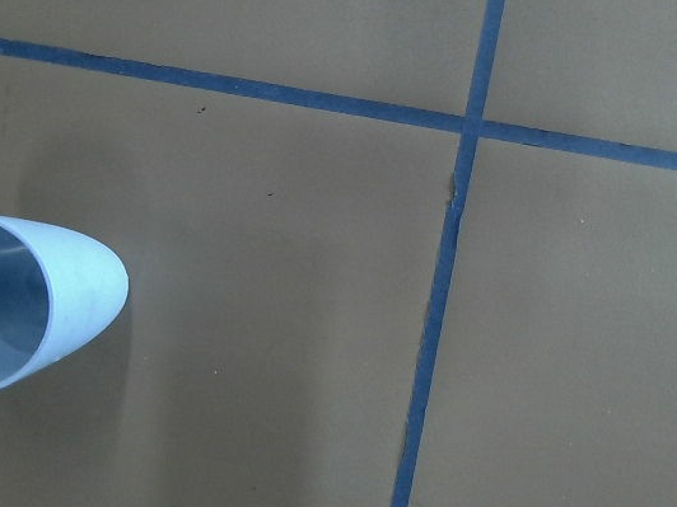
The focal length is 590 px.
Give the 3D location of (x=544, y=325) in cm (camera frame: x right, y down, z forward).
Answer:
(12.1, 4.3, 34.3)

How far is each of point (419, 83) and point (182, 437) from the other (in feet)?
0.838

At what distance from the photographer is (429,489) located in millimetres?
351

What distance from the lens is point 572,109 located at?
33.8 cm

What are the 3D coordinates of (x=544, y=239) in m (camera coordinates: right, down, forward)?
(0.120, -0.008, 0.342)

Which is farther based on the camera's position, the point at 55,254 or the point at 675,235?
the point at 675,235

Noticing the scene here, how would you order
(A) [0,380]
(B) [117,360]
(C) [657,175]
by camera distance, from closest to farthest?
1. (A) [0,380]
2. (C) [657,175]
3. (B) [117,360]

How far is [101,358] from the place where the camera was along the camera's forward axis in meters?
0.361

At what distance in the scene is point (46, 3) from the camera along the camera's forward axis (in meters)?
0.356

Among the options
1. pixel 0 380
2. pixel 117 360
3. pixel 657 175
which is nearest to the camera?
pixel 0 380

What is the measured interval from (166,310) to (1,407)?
0.120 m

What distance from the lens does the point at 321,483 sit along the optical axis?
35.5 cm

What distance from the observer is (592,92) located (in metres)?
0.337

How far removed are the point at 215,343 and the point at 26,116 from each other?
0.590 feet

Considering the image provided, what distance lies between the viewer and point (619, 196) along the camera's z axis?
33.8 centimetres

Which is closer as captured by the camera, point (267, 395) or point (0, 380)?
point (0, 380)

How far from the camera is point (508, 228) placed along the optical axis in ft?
1.125

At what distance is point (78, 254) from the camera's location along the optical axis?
292 millimetres

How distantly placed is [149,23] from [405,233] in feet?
0.648

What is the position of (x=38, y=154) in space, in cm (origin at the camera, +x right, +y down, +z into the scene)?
(-18.2, -6.0, 35.9)

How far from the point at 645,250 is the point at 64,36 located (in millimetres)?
368

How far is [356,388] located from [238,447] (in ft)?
0.264

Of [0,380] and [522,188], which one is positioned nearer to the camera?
[0,380]
